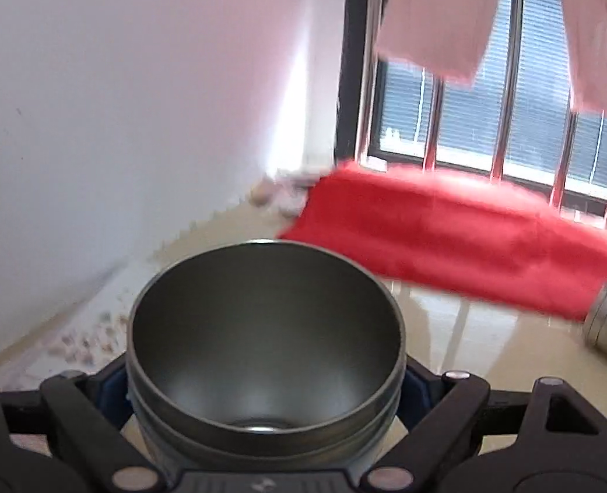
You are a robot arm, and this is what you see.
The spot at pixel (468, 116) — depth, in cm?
About 76.6 centimetres.
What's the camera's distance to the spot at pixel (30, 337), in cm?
About 27.9 centimetres.
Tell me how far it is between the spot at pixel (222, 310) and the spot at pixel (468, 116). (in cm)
They're about 76.6 centimetres apart.
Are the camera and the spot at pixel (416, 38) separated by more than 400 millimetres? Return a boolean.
true
